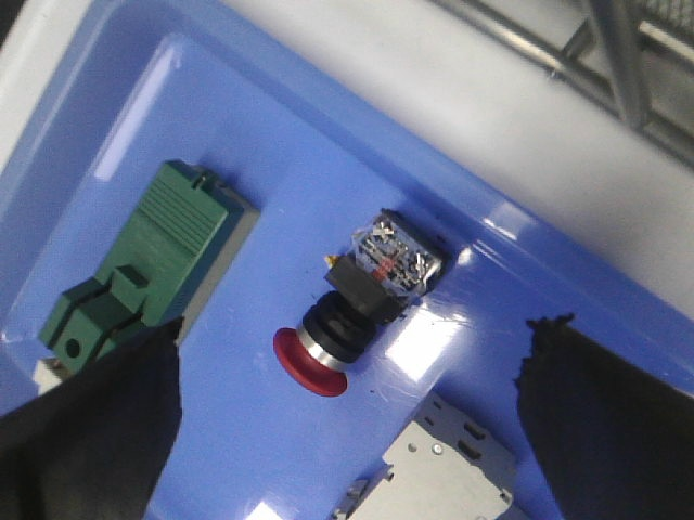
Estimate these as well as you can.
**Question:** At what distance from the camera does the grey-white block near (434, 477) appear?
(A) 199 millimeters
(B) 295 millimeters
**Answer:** A

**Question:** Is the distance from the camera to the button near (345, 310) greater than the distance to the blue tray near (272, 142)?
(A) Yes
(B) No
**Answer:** B

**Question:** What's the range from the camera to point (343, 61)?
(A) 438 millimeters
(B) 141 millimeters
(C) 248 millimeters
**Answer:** C

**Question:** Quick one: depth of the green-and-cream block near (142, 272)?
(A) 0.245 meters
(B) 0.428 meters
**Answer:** A

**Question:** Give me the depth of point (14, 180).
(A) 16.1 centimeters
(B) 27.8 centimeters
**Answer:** B

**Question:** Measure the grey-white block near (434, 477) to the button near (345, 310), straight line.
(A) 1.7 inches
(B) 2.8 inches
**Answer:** B

